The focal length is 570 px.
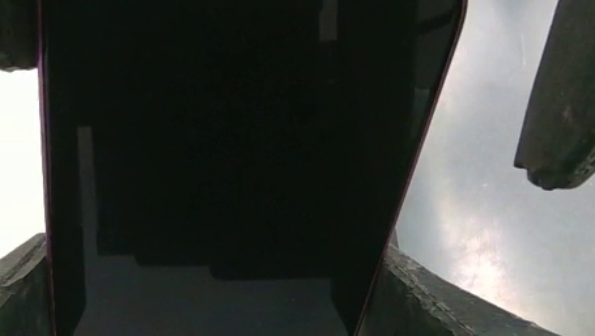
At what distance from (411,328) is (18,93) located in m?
0.403

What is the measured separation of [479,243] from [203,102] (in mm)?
407

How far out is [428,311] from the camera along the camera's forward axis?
96 millimetres

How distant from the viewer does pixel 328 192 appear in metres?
0.112

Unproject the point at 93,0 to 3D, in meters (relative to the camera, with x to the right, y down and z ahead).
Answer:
(-0.033, -0.027, 0.088)

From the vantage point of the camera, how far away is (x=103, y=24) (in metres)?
0.090

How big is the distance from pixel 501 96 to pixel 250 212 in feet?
1.569

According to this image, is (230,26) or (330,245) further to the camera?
(330,245)

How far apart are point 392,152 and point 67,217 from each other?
64 millimetres

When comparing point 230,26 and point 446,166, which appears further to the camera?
point 446,166

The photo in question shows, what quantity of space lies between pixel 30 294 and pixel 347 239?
0.064 m

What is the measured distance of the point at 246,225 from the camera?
112 millimetres

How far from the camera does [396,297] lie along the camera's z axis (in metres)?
0.112

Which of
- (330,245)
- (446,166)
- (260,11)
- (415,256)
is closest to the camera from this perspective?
(260,11)

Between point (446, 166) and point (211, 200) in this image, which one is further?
point (446, 166)

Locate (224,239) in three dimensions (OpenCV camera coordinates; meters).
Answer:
(-0.015, 0.014, 0.113)

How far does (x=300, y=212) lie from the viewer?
0.113m

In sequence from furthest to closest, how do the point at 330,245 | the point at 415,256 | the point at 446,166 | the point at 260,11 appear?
the point at 446,166 > the point at 415,256 > the point at 330,245 > the point at 260,11

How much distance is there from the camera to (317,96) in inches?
4.01

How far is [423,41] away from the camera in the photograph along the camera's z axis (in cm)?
10.0

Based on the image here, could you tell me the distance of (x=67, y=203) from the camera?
105mm

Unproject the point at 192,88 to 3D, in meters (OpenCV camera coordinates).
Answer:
(-0.018, -0.014, 0.098)
